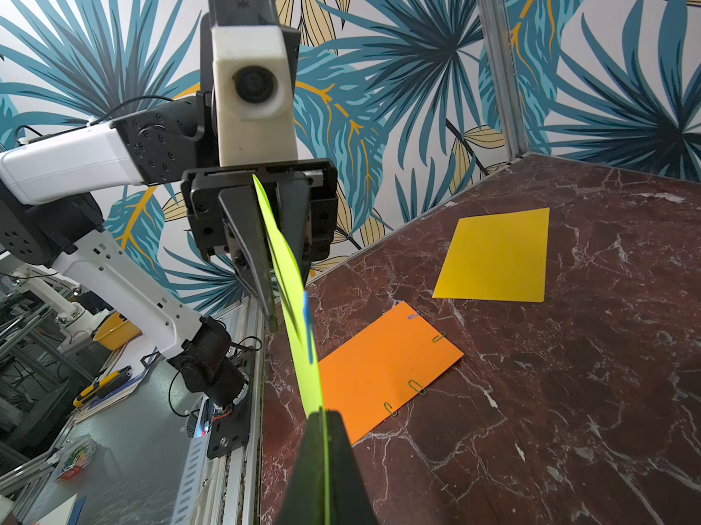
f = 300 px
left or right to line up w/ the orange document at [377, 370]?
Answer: right
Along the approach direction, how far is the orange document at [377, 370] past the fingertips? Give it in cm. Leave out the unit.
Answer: 25.6
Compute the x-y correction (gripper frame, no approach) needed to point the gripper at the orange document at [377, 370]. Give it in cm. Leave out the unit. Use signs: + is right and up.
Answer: (7.9, -24.1)
